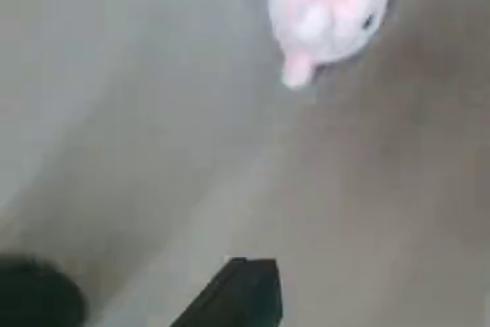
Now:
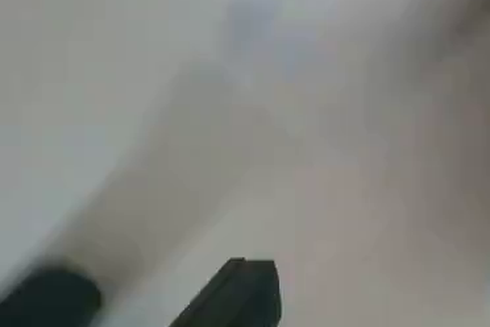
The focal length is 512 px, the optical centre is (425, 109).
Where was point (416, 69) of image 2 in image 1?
out of view
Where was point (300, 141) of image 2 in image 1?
hidden
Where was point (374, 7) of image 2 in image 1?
out of view
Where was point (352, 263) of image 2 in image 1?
[426, 196]
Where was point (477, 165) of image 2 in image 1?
out of view
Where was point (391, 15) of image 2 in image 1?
out of view
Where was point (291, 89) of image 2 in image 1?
out of view
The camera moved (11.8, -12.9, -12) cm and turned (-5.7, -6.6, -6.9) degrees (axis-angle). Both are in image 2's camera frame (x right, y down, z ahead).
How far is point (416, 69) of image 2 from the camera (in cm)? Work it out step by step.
In image 1: out of view, so can't triangulate
Estimated depth: about 45.5 cm
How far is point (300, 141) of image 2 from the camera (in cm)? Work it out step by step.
In image 1: hidden, so can't triangulate
Estimated depth: about 47.8 cm
